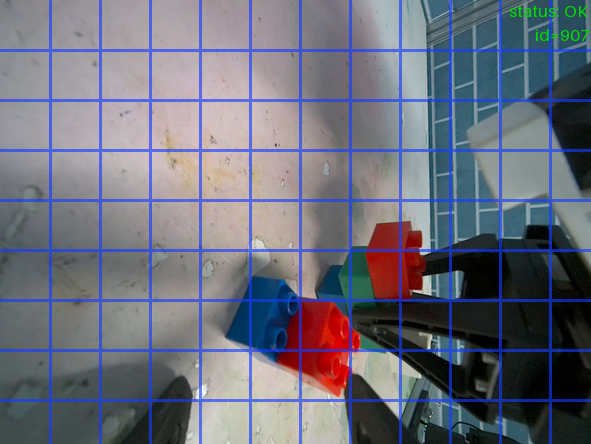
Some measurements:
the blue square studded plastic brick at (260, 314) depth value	10.4 cm
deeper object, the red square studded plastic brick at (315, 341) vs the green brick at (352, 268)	the green brick
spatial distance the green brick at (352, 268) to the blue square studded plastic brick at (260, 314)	7.6 cm
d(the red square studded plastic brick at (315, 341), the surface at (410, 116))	44.7 cm
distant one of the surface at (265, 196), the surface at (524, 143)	the surface at (265, 196)
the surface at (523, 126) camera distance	9.7 cm
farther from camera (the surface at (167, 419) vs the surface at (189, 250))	the surface at (189, 250)
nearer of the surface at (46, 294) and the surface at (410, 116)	the surface at (46, 294)
